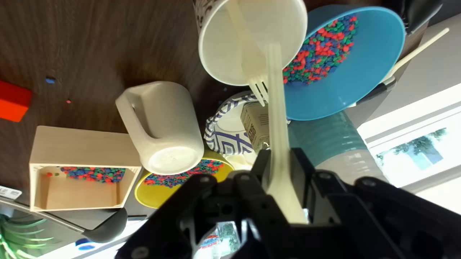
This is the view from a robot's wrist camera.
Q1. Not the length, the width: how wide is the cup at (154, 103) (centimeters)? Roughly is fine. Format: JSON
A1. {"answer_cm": 9}

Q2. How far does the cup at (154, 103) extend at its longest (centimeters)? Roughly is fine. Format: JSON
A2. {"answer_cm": 12}

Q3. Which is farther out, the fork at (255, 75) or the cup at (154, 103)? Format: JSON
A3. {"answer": "cup"}

